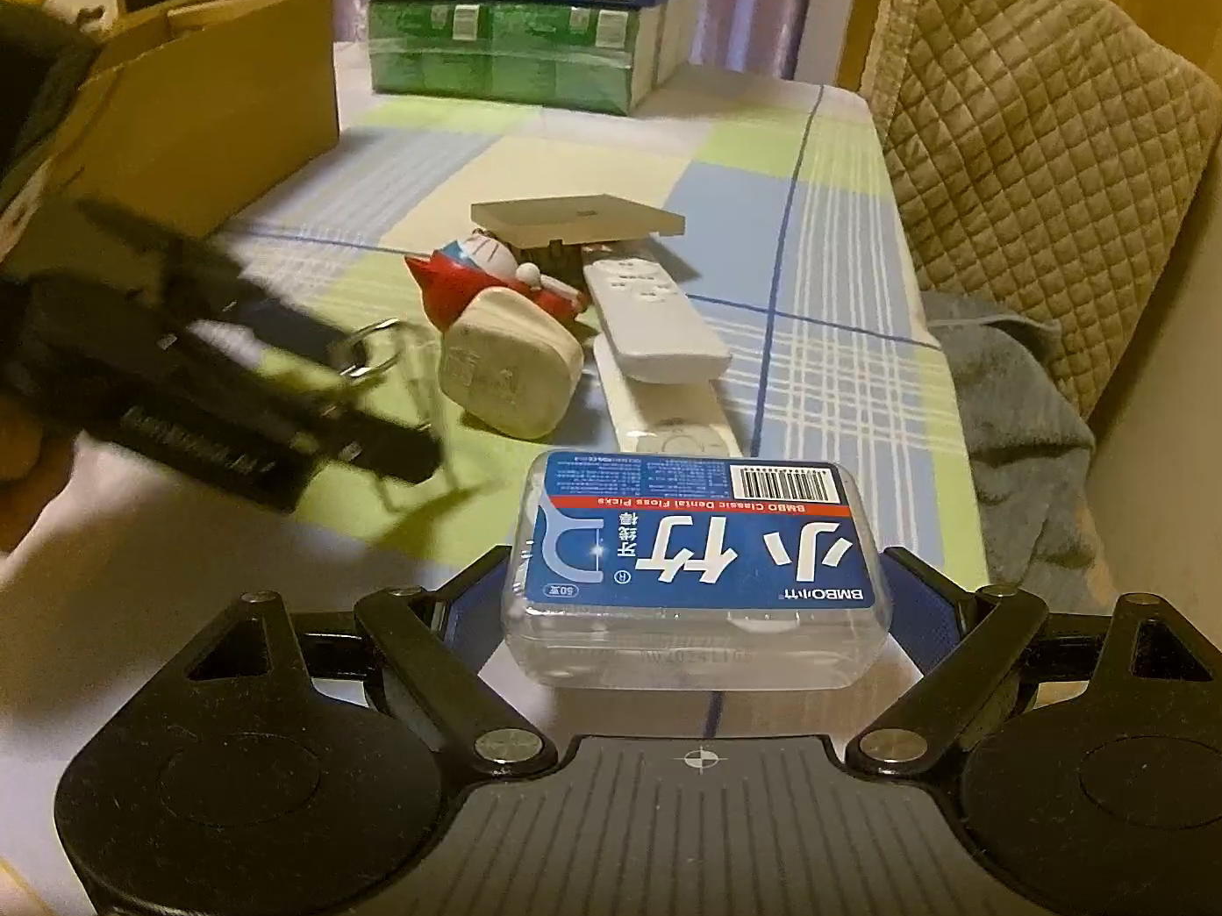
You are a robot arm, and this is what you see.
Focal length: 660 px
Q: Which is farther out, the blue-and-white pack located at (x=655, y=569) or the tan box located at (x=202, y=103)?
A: the tan box
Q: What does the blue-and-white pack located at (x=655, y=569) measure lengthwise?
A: 73 mm
